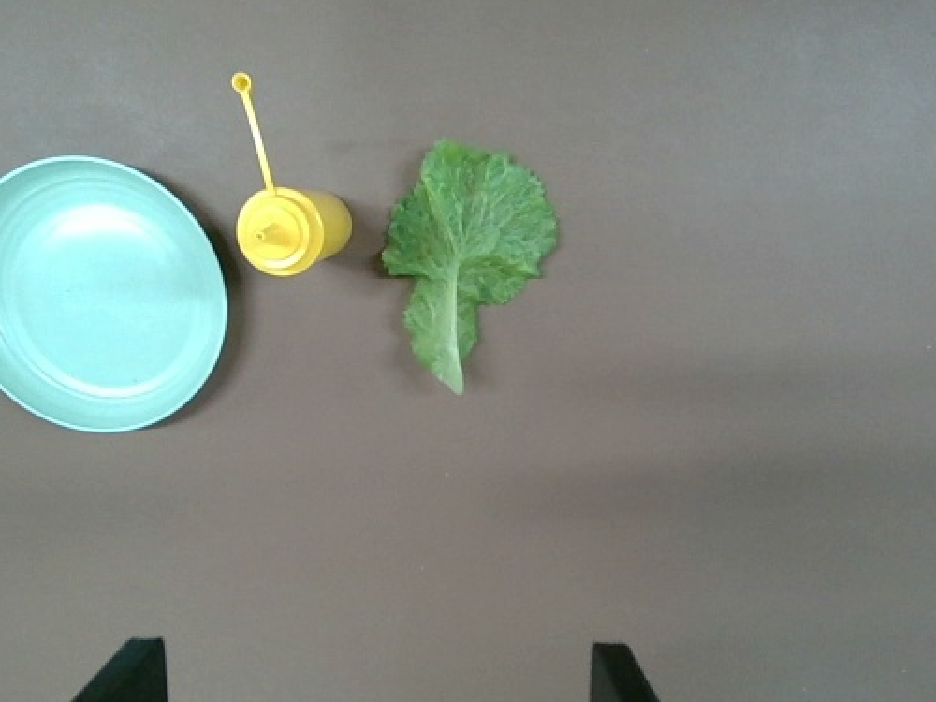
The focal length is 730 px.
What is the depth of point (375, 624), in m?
0.608
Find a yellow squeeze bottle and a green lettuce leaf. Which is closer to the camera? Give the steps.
Yellow squeeze bottle: pixel (289, 229), depth ≈ 38.3 cm
Green lettuce leaf: pixel (472, 233), depth ≈ 51.1 cm
Comparison: 38.3 < 51.1
Closer to the camera: yellow squeeze bottle
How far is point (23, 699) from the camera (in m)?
0.631
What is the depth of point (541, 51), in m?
0.499
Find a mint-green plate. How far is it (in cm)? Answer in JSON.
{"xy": [85, 276], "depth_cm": 53.5}
